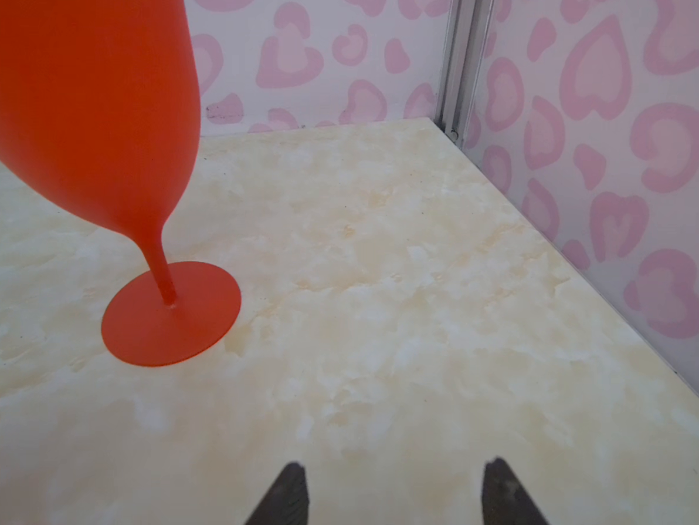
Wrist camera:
Query: Let me know the depth of the point at <491, 431>. Measure in cm.
Result: About 19.5 cm
Query: What's the distance to the point at <94, 268> from the camera position (cm)?
Result: About 27.5 cm
Query: What's the camera depth reading for the point at <194, 496> (cm)?
Result: About 17.7 cm
